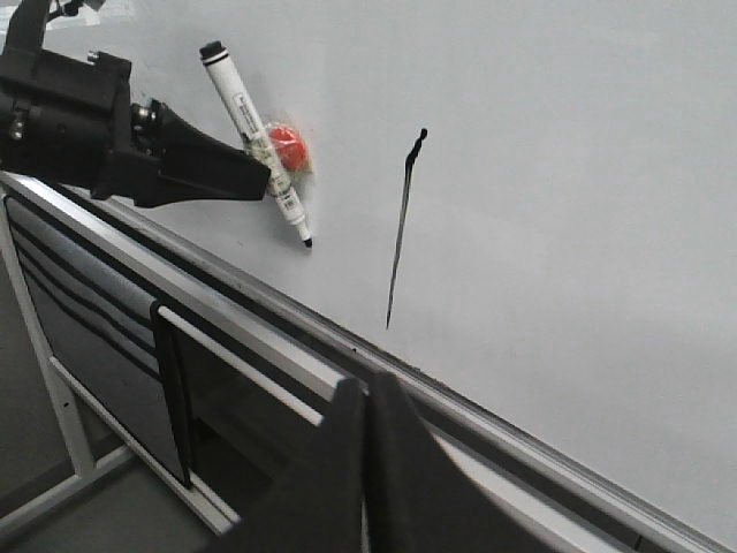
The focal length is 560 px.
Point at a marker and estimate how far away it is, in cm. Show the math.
Pixel: (219, 63)
Opposite edges: (208, 43), (309, 247)
Span in the image = √((309 − 208)² + (247 − 43)²) = 228 px
True span ≈ 13.5 cm
Depth = focal length × true span ÷ span in the image = 560 × 13.5 ÷ 228 = 33.2 cm
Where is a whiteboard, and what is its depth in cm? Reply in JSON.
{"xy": [567, 290], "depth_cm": 26.0}
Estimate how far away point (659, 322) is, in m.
0.24
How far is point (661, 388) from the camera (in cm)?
24.7
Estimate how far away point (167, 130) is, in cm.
29.2
